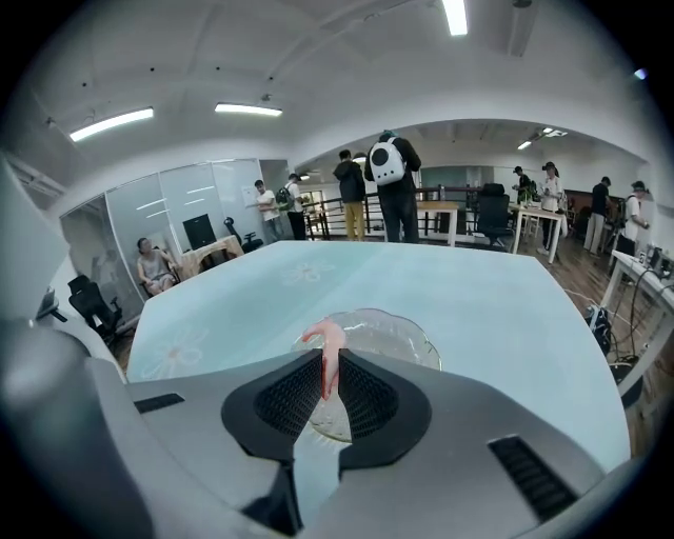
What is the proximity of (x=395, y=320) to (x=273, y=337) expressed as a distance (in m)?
0.185

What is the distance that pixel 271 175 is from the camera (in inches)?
135.66

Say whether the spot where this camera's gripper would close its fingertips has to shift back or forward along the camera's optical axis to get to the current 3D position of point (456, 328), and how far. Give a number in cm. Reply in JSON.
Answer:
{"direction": "forward", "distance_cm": 7.5}

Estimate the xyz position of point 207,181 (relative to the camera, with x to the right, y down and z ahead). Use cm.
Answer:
(-247.4, -170.5, 233.8)

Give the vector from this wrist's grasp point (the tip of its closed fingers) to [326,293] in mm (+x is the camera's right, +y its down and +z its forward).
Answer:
(-12, -4, 224)

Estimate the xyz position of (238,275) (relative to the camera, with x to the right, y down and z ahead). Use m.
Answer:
(-0.356, 0.020, 0.527)

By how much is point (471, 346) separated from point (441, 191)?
2457 mm

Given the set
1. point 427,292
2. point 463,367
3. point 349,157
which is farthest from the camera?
point 349,157

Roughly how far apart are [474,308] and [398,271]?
0.609ft

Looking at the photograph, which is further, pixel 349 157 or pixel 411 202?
pixel 349 157

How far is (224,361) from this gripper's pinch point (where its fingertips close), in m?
0.199

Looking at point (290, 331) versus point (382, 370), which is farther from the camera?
point (290, 331)

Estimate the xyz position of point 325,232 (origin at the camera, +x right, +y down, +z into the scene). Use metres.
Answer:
(-0.240, -0.878, 3.634)

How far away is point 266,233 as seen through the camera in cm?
347.8

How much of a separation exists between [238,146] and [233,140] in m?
0.182

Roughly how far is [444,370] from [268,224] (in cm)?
381.7

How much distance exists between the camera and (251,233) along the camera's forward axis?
3.180 metres

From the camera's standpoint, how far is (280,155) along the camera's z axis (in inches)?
131.15

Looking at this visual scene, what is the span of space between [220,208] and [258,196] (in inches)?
35.05

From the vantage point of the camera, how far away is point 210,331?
0.256 metres

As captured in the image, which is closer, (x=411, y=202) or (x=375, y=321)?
(x=375, y=321)

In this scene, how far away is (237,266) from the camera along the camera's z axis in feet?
2.036

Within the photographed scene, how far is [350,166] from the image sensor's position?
2019mm

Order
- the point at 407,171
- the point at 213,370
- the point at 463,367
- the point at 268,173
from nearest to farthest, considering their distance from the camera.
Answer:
the point at 463,367
the point at 213,370
the point at 407,171
the point at 268,173

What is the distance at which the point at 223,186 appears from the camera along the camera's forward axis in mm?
2593

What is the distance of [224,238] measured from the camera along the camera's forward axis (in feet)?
7.418

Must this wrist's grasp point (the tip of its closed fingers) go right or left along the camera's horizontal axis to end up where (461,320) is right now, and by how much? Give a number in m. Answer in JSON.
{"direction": "right", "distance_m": 0.191}
